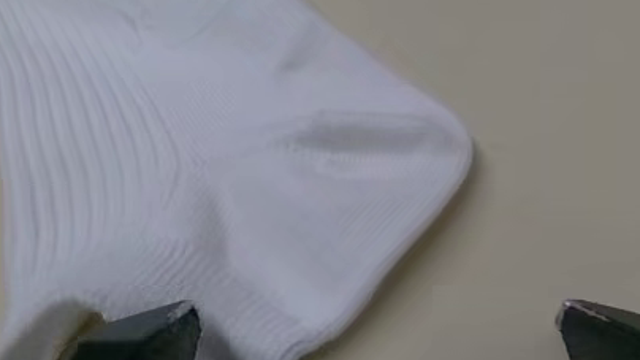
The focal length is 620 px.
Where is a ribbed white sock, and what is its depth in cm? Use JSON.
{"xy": [206, 148], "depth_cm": 13.6}
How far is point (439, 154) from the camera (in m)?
0.122
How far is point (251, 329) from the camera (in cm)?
11.2
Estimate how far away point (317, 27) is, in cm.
15.3
